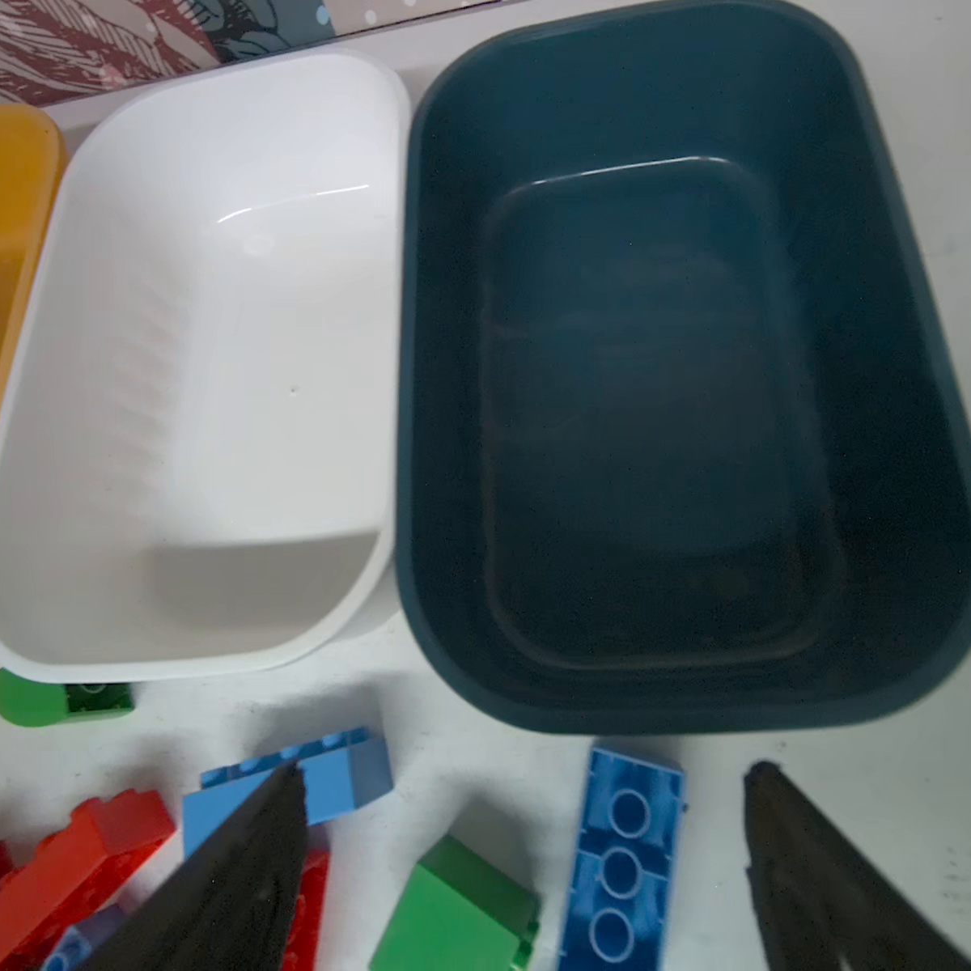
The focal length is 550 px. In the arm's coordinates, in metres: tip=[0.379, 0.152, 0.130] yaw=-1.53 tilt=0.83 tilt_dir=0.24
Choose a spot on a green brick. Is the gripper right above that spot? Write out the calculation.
Green brick: at (30, 702)
Going straight down, the gripper lands at: (587, 730)
Gap right in the image: about -0.212 m
Gap up in the image: about 0.010 m
Image right, in the arm's axes = (cos(yaw), sin(yaw)) = (cos(-1.53), sin(-1.53)) = (0.041, -0.999)
Image up, in the arm's axes = (-sin(yaw), cos(yaw)) = (0.999, 0.041)
Move = gap right * image right + gap up * image up = -0.212 * (0.041, -0.999) + 0.010 * (0.999, 0.041) = (0.001, 0.212) m
Target = tip + move = (0.379, 0.152) + (0.001, 0.212) = (0.380, 0.364) m
Length of the move = sqrt(0.001^2 + 0.212^2) = 0.212 m
Lined up (within 0.02 m)? 0.212 >= 0.02, so no
